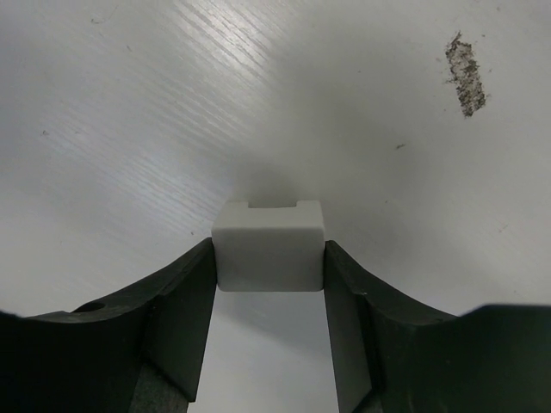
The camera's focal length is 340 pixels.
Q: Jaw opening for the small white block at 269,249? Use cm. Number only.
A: 4.4
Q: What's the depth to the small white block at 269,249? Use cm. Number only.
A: 13.6
